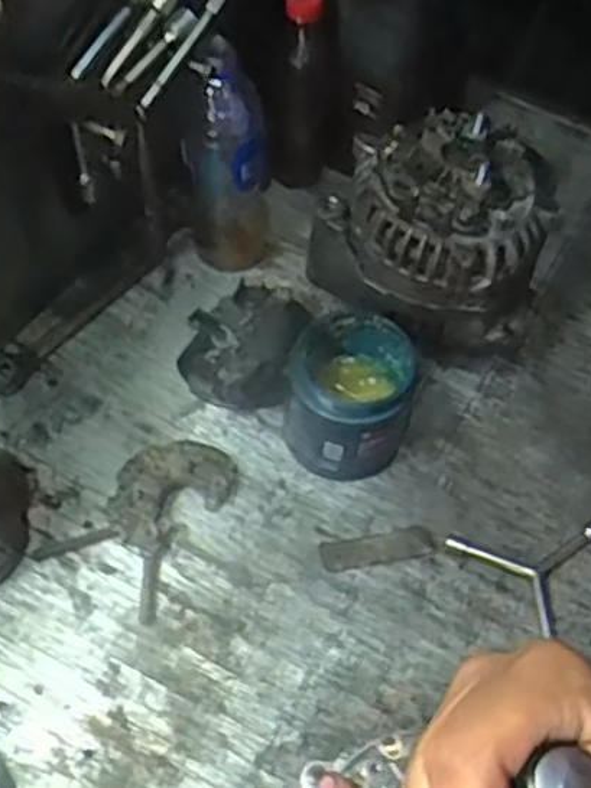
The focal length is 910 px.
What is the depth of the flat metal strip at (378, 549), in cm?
67.2
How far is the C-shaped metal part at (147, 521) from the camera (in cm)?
65.3
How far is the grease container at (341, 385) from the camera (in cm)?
68.7
